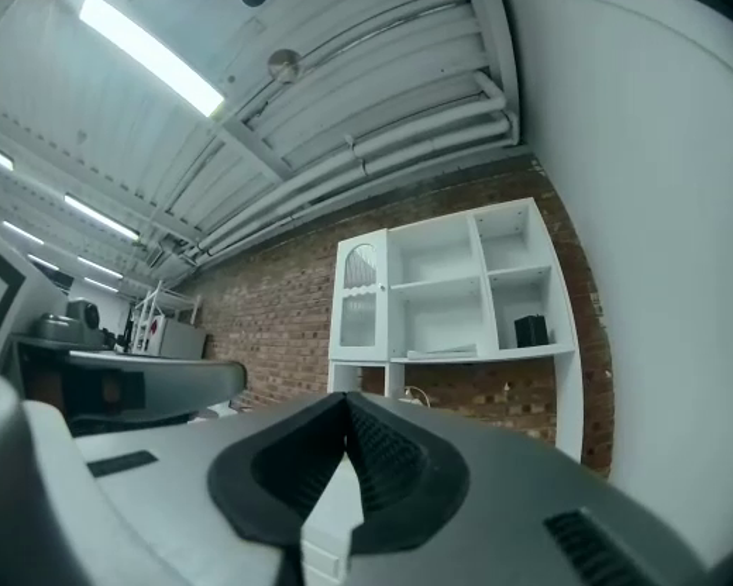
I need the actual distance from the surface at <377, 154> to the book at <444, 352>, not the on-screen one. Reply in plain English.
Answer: About 130.4 cm, straight-line.
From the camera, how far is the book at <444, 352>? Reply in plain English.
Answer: Around 74.3 cm.
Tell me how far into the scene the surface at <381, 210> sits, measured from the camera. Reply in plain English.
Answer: Somewhere near 154.1 cm.
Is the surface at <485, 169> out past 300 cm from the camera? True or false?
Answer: False.
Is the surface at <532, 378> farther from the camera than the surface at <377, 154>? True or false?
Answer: False.
